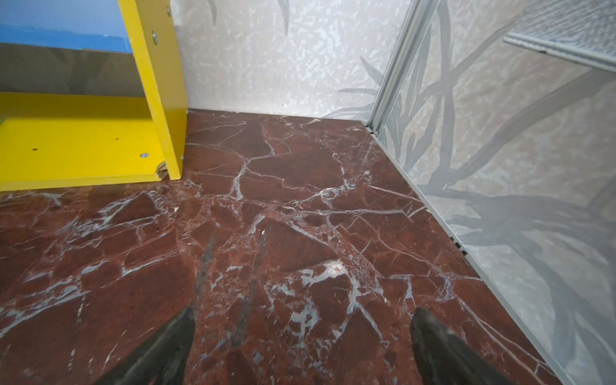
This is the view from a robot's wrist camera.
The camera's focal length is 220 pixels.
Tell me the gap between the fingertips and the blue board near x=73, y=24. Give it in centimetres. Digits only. 27
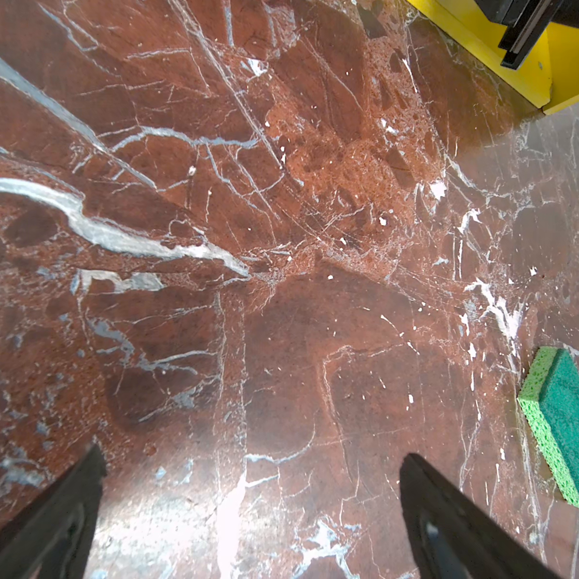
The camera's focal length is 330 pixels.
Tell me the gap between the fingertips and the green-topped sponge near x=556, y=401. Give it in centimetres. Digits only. 32
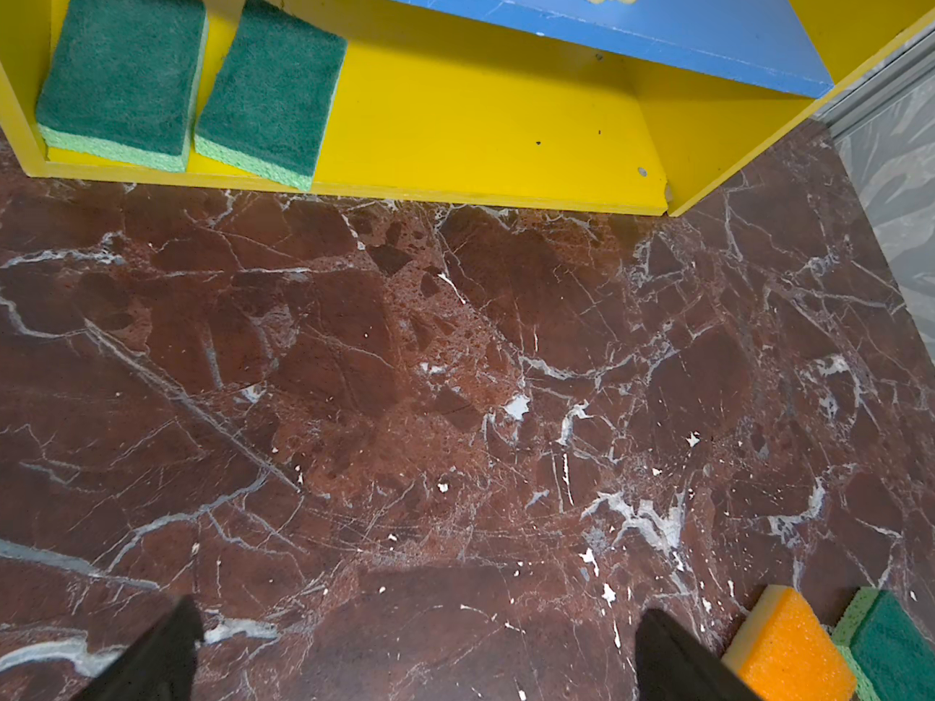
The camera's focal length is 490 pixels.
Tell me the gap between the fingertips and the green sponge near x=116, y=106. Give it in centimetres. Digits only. 30
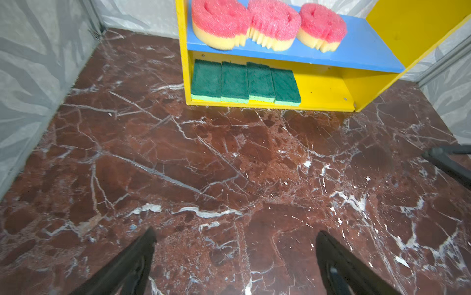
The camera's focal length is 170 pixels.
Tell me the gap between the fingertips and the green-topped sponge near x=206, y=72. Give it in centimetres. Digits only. 41
